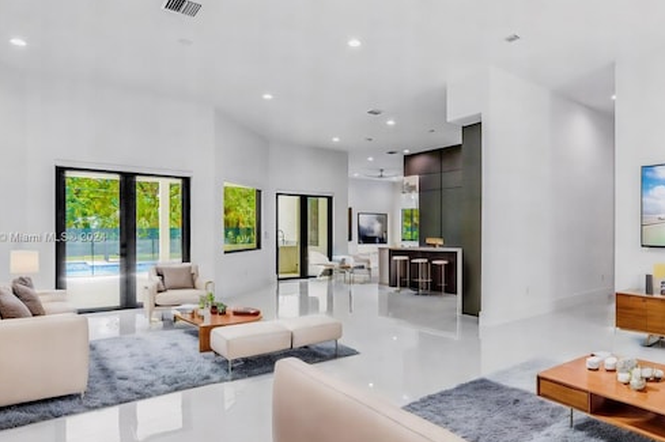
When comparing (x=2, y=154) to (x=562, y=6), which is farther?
(x=2, y=154)

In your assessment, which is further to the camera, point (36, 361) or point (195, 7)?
point (195, 7)

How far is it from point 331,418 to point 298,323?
3.01 metres

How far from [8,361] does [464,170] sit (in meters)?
5.61

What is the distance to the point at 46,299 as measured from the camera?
5390 millimetres

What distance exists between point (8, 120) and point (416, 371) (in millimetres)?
6079

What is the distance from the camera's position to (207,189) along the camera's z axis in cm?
773

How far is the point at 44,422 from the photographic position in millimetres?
3015

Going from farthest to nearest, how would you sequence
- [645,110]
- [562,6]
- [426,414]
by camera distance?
[645,110], [562,6], [426,414]

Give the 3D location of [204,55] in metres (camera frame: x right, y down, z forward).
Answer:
(-1.56, -2.04, 5.59)

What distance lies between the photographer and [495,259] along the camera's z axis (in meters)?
5.89

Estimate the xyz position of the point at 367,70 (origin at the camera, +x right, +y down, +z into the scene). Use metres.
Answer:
(0.50, -2.05, 5.96)

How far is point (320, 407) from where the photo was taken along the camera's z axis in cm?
140

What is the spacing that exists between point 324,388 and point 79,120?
6.66m

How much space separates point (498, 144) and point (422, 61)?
5.05 ft

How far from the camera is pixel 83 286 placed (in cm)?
686

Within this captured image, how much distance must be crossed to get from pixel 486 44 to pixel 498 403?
159 inches

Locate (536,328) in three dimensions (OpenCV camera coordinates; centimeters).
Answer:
(267, 141, 541)

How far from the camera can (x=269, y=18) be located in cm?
459

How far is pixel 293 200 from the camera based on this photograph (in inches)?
450

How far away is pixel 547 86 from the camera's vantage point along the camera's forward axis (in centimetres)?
648

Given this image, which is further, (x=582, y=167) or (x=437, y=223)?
(x=437, y=223)

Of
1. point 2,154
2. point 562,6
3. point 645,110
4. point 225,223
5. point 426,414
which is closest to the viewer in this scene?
point 426,414
